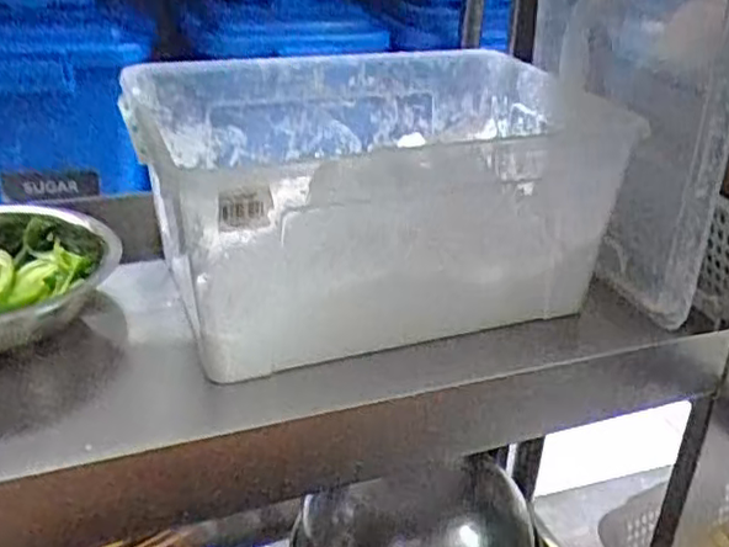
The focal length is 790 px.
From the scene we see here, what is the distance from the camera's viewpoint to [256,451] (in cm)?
38.0

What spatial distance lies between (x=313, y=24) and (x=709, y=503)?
0.832m

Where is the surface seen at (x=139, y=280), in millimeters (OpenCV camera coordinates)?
(-169, 5, 600)

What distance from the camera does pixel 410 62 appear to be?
0.637 meters

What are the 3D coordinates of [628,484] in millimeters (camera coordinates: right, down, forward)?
(331, 265, 975)

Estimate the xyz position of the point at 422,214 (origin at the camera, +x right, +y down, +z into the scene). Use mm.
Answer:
(36, -36, 482)

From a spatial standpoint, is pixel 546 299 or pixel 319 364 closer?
pixel 319 364

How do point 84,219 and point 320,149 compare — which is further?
point 320,149

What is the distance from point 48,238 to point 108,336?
0.268 ft

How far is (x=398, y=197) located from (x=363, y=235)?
0.100ft

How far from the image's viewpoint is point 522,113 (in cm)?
62.3

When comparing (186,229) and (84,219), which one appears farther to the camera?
(84,219)

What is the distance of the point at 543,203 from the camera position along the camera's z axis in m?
0.516

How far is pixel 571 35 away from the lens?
578mm

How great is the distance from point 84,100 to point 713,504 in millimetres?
935

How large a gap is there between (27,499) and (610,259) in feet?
1.391

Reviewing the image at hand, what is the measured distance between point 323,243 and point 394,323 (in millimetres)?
86

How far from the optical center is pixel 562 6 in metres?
0.527

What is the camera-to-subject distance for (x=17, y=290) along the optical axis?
20.86 inches

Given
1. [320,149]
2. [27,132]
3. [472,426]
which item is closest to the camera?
[472,426]

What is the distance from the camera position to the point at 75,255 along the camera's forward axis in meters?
0.551

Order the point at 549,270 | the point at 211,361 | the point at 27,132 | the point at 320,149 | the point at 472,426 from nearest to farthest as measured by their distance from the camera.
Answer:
the point at 472,426
the point at 211,361
the point at 549,270
the point at 320,149
the point at 27,132

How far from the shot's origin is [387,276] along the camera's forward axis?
49.2 centimetres
